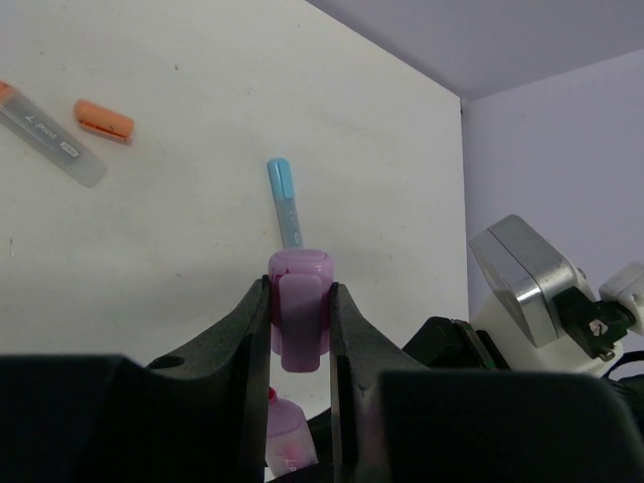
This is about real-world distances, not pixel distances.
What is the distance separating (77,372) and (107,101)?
353mm

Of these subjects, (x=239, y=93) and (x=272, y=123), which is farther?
(x=272, y=123)

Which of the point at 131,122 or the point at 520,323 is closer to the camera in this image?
the point at 520,323

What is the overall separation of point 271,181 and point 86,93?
192mm

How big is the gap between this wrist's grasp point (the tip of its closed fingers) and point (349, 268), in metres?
0.385

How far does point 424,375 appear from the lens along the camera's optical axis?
1.33 inches

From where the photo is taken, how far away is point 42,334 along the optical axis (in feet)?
0.938

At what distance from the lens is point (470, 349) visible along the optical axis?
182mm

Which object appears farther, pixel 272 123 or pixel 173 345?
pixel 272 123

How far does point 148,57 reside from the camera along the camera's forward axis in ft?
1.144

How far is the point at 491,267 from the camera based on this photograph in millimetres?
156

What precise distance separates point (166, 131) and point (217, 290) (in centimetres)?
15.7

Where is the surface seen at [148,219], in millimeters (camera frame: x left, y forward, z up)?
(151, 343, 21)

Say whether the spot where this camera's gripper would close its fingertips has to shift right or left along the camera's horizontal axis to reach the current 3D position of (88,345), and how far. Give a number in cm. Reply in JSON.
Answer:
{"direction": "left", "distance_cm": 17.7}

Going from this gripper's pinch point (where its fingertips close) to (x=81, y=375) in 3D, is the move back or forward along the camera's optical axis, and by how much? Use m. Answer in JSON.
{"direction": "back", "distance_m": 0.116}

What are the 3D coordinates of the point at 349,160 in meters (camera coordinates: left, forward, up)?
(-0.040, 0.540, 0.114)

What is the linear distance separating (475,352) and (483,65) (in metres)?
0.664

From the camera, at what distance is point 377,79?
59.7 centimetres

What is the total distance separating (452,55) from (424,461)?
74.0 centimetres

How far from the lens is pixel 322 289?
136 mm

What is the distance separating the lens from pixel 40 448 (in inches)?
1.18

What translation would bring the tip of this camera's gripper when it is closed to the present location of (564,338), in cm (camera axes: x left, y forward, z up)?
(-10.4, 0.7, -2.0)

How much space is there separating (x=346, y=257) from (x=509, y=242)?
1.225 feet

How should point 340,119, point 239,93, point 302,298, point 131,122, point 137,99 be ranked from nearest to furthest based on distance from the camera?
point 302,298, point 131,122, point 137,99, point 239,93, point 340,119

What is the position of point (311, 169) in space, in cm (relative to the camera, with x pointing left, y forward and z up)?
(1.1, 48.8, 9.2)

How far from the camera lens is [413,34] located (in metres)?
0.592

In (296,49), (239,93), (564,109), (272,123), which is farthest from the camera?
(564,109)
